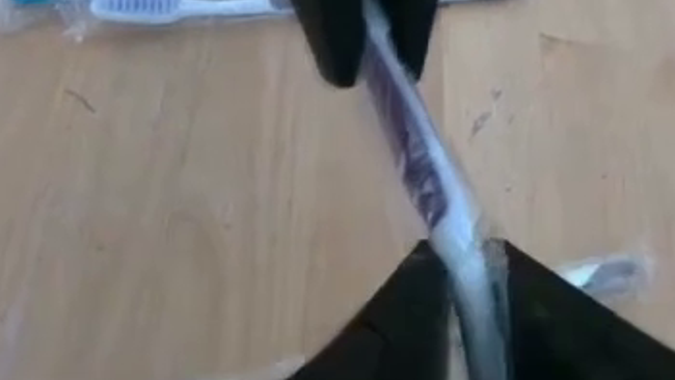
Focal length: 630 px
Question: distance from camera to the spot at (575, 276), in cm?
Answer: ~22 centimetres

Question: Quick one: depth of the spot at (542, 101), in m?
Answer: ~0.25 metres

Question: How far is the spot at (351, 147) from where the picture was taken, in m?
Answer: ~0.23 metres

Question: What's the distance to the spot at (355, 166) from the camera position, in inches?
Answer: ~9 inches

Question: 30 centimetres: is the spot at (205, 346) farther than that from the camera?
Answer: no

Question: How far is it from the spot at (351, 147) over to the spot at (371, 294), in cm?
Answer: ~6 centimetres

